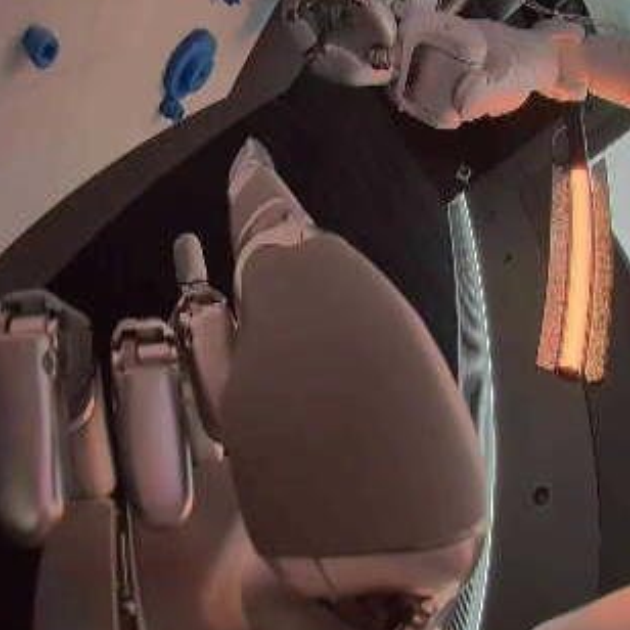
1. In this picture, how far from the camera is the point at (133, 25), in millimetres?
112 mm
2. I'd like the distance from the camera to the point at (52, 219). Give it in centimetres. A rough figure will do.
17 cm
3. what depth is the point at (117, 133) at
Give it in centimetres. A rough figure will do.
18 cm
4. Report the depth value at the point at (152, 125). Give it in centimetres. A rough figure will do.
22 cm
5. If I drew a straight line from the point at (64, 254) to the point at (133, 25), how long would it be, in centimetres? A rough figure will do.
22 cm
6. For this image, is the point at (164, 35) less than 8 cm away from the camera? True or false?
False
